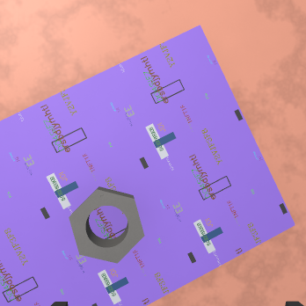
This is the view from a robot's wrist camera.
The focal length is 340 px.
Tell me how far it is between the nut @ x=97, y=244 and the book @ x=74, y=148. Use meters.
Around 0.060 m.
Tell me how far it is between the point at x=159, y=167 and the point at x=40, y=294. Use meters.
Around 0.109 m.
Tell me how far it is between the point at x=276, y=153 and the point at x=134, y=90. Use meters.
Around 0.105 m.
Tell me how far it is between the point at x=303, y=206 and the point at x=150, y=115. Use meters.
Around 0.123 m.
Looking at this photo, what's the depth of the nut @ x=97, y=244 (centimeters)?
Maybe 19.7 cm.
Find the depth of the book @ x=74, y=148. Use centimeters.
21.3 cm.
